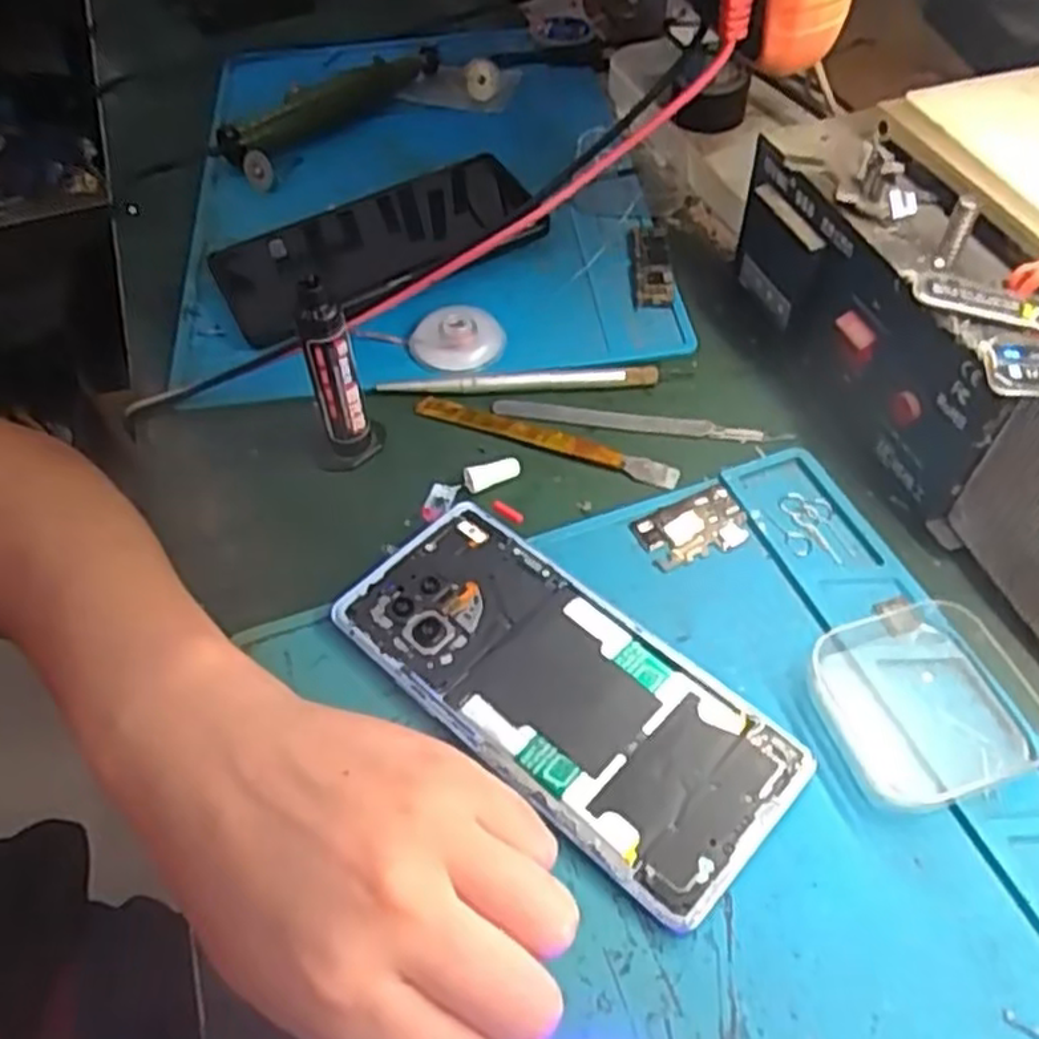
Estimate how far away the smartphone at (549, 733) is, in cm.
30.6
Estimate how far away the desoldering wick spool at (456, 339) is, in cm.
42.4
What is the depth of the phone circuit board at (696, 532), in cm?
35.1
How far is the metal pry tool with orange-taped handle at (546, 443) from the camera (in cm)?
38.5
